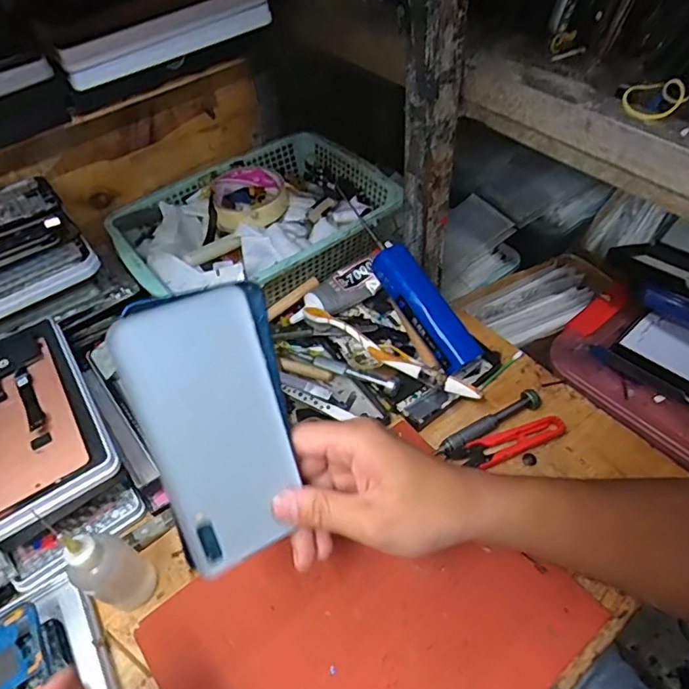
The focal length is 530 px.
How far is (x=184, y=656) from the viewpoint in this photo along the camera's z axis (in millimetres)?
344

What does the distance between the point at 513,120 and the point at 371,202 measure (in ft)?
0.765

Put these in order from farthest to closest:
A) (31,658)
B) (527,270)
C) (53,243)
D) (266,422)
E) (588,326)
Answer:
1. (527,270)
2. (588,326)
3. (53,243)
4. (31,658)
5. (266,422)

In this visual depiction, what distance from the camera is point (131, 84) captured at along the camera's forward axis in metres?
0.434

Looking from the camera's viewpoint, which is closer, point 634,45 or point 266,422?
point 266,422

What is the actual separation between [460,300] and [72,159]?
451mm

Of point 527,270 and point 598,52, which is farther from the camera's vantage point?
point 527,270

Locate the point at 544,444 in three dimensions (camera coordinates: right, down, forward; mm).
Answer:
(164, 82, 429)

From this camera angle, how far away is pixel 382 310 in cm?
52.9

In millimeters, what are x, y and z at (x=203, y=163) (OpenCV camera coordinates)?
(-155, -199, 581)

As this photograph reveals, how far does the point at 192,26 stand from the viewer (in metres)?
0.438

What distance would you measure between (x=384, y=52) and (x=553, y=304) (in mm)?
347

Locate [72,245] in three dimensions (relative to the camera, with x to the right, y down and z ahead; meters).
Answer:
(-0.240, -0.088, 0.470)

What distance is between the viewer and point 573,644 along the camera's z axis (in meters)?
0.338

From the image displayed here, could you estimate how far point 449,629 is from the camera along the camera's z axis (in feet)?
1.137

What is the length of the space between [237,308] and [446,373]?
0.238 meters

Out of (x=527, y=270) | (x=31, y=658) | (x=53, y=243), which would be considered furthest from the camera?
(x=527, y=270)

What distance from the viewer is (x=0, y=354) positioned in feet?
1.473

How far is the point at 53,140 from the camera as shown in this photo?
0.483 m

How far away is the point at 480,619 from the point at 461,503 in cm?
10.9

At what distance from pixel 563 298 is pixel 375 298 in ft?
0.821

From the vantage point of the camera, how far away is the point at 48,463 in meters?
0.373

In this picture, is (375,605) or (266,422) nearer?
(266,422)
